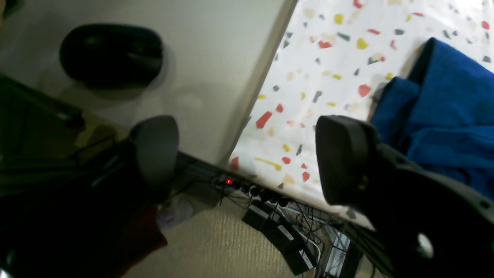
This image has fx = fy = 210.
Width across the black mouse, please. about 2.7 in
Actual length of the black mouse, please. about 4.1 in
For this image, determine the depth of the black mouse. about 8.4 in
